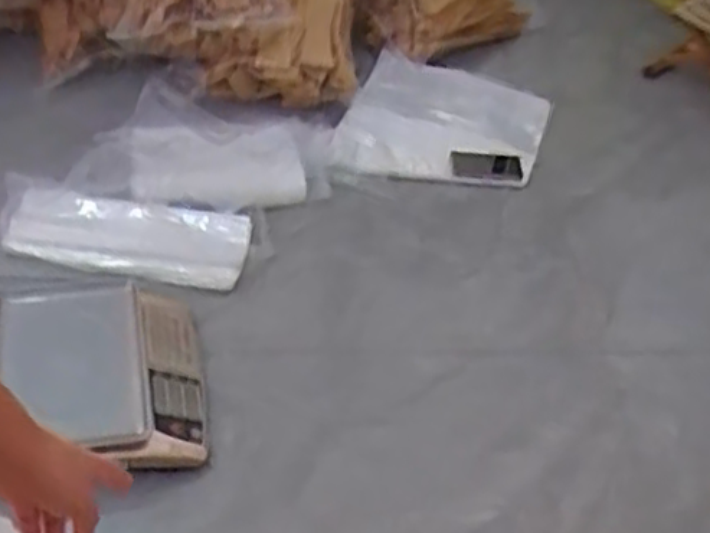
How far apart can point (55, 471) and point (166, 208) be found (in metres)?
1.202

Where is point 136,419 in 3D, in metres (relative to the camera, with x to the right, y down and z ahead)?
(-0.342, 0.240, 1.434)

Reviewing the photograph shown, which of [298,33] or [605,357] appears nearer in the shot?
[605,357]

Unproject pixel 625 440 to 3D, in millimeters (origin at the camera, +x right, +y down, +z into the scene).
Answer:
(455, 292, 1539)

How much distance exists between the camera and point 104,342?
1.520 metres

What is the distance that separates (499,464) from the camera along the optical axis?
1.505 meters

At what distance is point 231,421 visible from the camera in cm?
150.9

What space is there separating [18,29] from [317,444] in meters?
1.217

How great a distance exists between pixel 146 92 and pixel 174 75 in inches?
3.12

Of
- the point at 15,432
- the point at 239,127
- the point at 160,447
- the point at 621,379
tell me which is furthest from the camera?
the point at 239,127

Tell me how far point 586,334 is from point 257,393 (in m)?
0.604

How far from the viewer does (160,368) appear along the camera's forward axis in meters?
1.538

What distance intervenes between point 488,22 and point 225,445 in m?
1.170

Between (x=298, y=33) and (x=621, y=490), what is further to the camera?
(x=298, y=33)

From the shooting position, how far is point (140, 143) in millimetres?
1928

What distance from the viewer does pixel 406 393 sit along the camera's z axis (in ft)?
5.170

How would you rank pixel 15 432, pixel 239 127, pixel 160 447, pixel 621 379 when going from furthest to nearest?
pixel 239 127 → pixel 621 379 → pixel 160 447 → pixel 15 432

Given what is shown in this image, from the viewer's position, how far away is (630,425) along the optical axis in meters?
1.555

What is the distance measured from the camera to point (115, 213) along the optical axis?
1769 mm

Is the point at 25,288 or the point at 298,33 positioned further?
the point at 298,33

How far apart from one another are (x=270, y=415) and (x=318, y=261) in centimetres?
36.0

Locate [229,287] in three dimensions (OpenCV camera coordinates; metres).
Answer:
(-0.232, 0.039, 1.697)

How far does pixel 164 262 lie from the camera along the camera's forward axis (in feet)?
5.566
